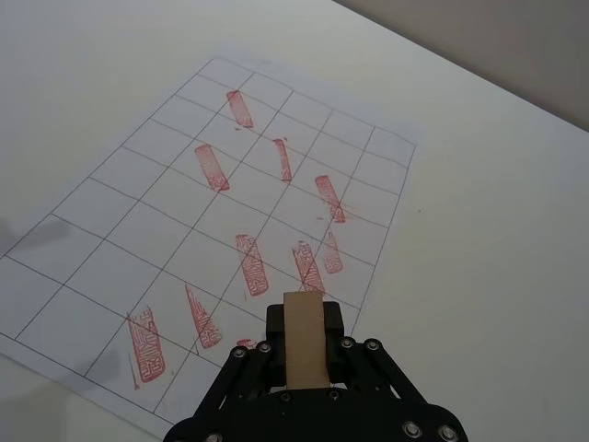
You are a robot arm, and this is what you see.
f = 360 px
How big is the depth gap between pixel (466, 380) and the stamp seen at (304, 338)? I need it in m. Answer in JSON.
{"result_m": 0.053}
How big is the depth gap between pixel (454, 27) and pixel (149, 208)? I need it in m. Answer in JSON.
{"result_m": 0.130}
How big is the depth gap between pixel (29, 22) and pixel (477, 374)? I need it in m. Answer in JSON.
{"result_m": 0.078}
How far does the camera sit from pixel (241, 325)? I need it in m. Answer in JSON.
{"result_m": 0.203}
Measure the stamp seen at (304, 338) to pixel (241, 325), straight line. I need it in m. Answer in JSON.
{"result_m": 0.056}
